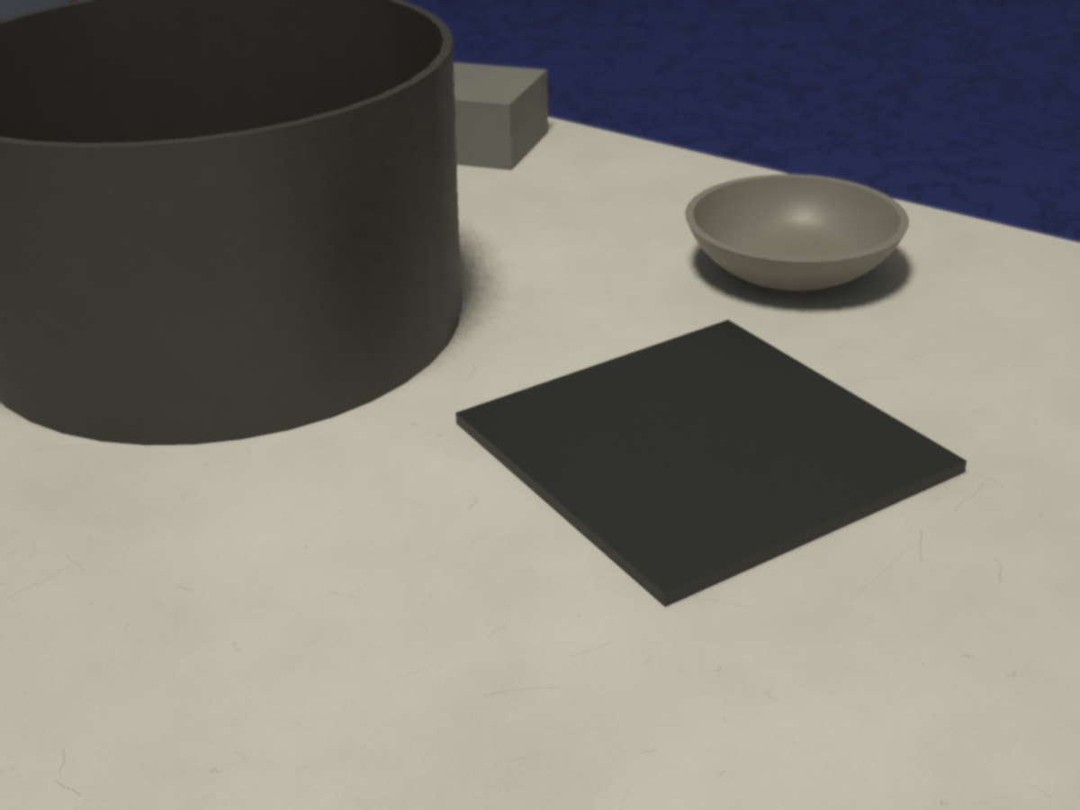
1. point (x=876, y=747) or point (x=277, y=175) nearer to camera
point (x=876, y=747)
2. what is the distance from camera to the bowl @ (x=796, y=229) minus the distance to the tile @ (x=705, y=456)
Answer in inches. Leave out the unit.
5.2
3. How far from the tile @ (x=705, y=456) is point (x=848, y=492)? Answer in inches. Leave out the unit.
1.6
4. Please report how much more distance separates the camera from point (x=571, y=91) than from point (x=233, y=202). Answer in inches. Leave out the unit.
117.4
